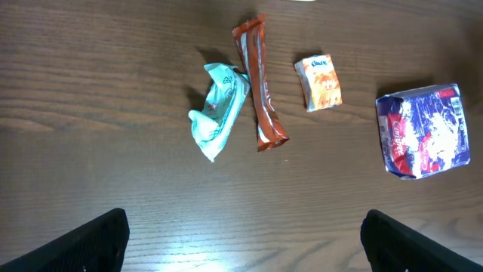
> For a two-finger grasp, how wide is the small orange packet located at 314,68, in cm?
5.0 centimetres
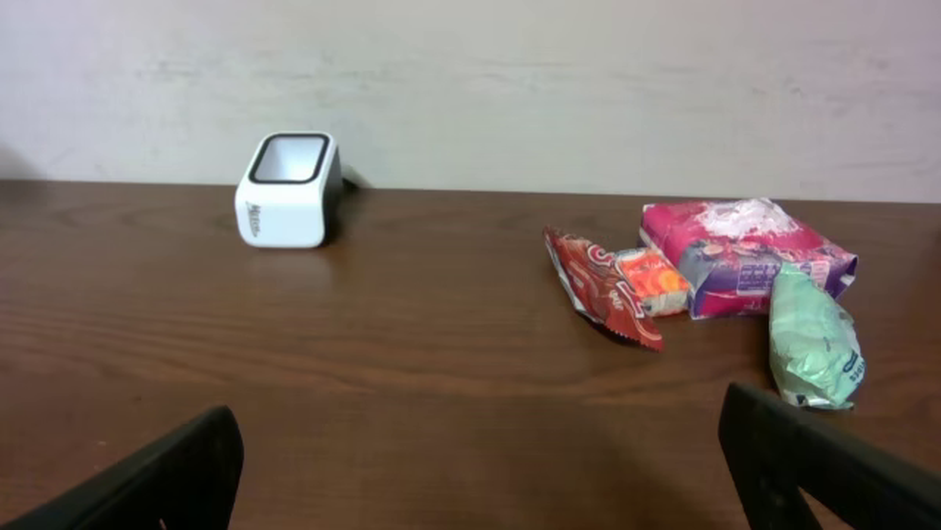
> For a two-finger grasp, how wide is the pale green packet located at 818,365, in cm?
5.1 centimetres
